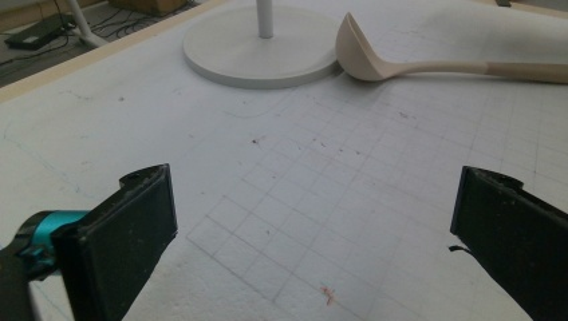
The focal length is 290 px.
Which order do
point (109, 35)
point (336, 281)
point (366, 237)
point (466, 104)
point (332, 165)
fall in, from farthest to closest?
1. point (109, 35)
2. point (466, 104)
3. point (332, 165)
4. point (366, 237)
5. point (336, 281)

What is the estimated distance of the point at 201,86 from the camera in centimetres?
31.2

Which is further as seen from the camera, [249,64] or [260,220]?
[249,64]

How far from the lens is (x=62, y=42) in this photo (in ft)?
5.66

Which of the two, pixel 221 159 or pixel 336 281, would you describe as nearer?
pixel 336 281

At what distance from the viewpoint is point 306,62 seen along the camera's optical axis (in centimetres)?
32.8

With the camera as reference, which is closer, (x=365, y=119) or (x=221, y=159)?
(x=221, y=159)

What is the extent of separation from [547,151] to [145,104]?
14.64 inches

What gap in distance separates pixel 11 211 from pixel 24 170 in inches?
1.62

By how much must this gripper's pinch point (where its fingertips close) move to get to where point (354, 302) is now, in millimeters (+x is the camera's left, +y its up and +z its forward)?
(-30, -73, 50)

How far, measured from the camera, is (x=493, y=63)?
328 millimetres

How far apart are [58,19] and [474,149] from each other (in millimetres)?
2401

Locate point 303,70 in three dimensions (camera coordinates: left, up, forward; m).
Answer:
(-0.021, 0.098, 0.316)

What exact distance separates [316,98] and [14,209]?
26.3cm

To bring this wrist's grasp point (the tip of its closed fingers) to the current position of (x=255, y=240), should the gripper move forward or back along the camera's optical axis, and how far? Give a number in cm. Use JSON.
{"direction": "forward", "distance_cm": 7.5}

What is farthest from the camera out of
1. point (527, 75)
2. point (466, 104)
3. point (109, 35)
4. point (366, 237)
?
point (109, 35)

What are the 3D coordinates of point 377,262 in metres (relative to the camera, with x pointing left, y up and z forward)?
(-0.058, -0.063, 0.180)

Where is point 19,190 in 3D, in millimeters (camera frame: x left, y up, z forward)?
(197, -22, 215)

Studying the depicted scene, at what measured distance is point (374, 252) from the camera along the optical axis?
0.18 metres

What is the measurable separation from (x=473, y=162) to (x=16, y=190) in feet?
1.18

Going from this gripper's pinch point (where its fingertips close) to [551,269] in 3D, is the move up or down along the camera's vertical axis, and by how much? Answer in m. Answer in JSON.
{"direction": "down", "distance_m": 0.016}

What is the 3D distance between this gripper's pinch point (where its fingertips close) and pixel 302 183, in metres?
0.11

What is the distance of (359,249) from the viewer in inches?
7.31

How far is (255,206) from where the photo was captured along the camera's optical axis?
0.21m

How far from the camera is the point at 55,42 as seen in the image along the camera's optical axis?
1.73 metres

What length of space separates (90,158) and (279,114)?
0.17 metres

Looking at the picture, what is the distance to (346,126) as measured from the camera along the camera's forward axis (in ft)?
0.89
